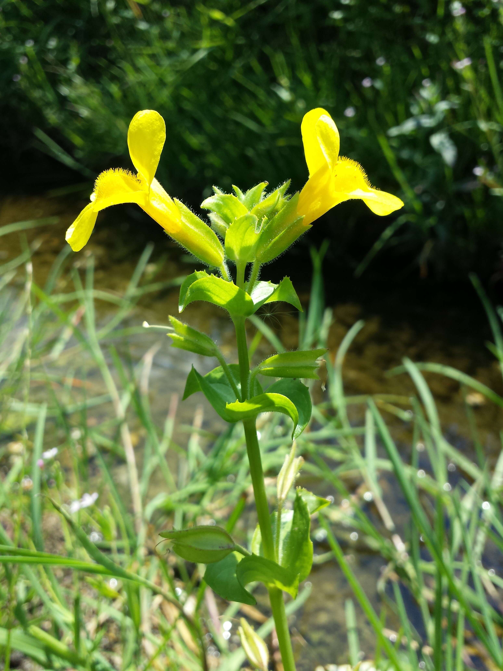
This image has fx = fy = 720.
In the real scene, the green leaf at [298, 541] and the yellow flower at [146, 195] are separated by 78 mm, point to point.
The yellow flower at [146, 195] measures 29 mm across.
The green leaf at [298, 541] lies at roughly 148 mm from the camera.
